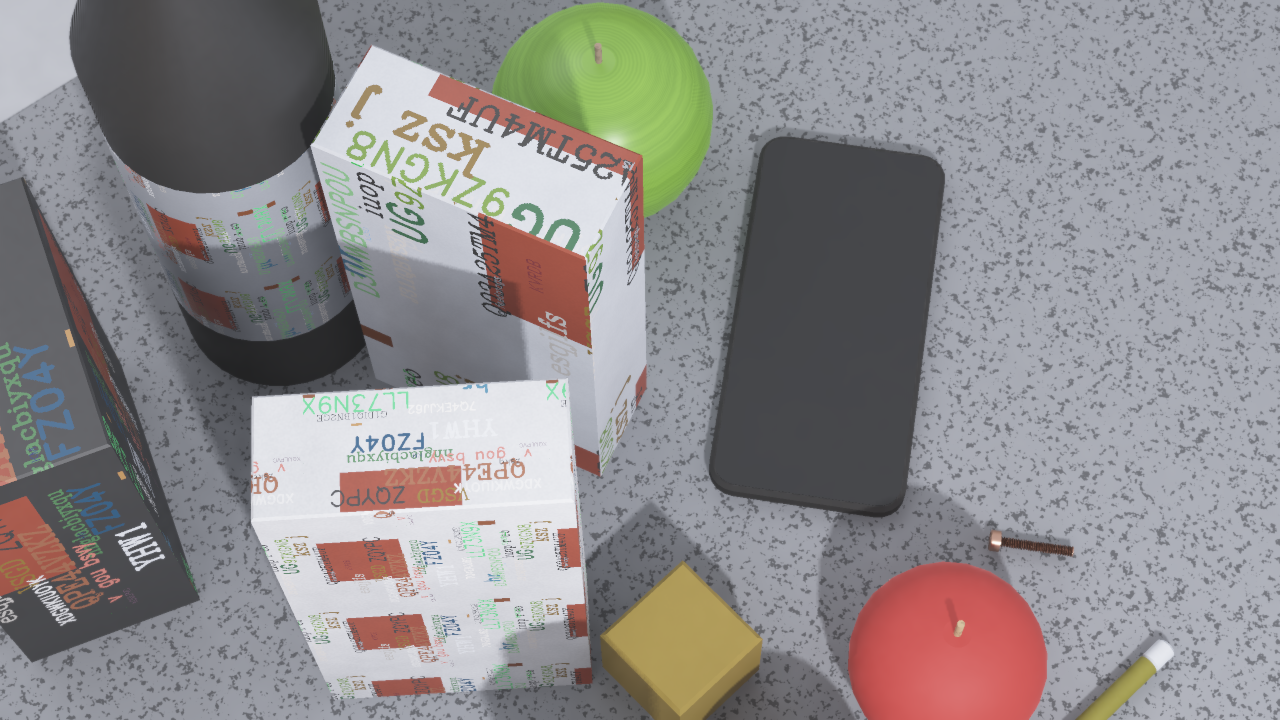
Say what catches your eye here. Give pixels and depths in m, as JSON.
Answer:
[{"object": "block", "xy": [681, 649], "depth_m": 0.778}, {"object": "box", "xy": [488, 243], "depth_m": 0.706}]

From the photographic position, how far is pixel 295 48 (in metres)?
0.695

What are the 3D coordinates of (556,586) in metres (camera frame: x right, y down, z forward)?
(-0.026, 0.070, 0.715)

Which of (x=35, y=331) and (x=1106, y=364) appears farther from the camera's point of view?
(x=1106, y=364)

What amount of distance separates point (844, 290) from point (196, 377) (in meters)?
0.243

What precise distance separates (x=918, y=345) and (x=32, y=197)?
32.1 centimetres

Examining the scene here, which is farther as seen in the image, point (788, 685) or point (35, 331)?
point (788, 685)

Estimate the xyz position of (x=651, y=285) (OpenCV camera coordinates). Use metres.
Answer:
(0.004, -0.028, 0.877)

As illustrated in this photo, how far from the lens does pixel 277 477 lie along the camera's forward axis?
653mm

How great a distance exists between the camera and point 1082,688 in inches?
31.95

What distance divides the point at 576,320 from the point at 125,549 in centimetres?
17.0

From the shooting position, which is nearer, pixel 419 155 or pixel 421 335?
pixel 419 155

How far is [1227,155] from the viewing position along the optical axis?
897mm

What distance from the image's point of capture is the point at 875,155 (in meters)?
0.890

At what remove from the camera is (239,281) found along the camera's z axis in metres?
0.781

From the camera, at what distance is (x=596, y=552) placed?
0.834 metres

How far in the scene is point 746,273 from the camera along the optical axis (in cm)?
86.9

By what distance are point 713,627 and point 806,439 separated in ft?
0.305
